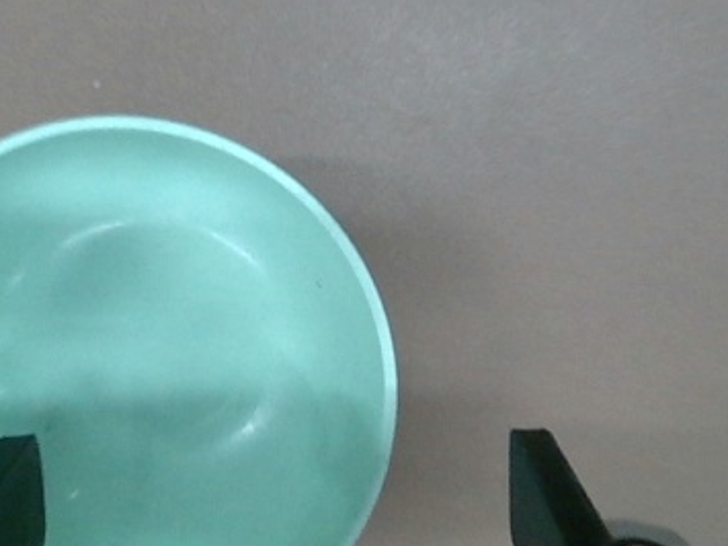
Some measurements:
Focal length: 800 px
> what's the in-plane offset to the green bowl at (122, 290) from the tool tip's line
50 millimeters left, 13 millimeters up
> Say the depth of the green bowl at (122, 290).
235 millimeters
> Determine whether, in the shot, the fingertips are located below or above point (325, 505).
above
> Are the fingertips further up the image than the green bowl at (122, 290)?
no
